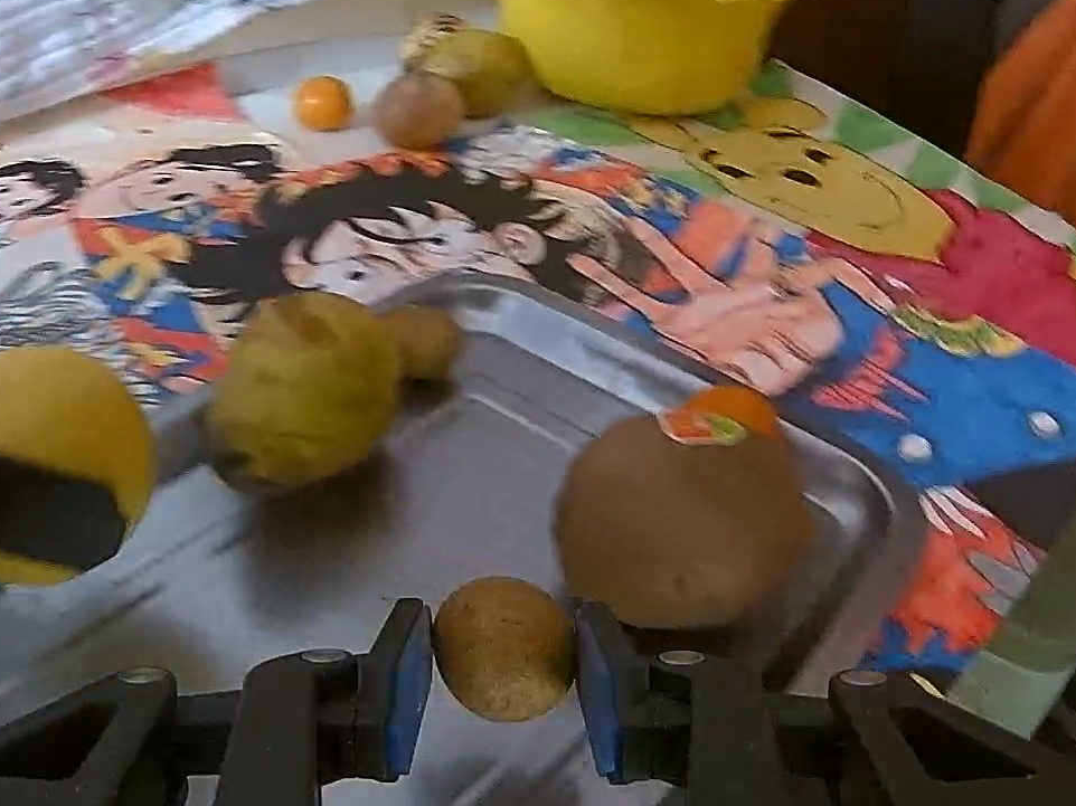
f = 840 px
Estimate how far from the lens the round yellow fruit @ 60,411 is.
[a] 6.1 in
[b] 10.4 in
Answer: a
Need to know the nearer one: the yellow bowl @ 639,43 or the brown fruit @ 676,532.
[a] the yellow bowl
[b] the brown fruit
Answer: b
